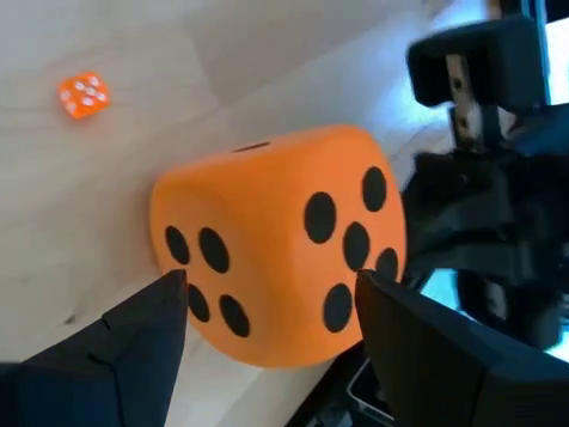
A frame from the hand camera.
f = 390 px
the orange die seen at (83, 91) z-depth: 6 inches
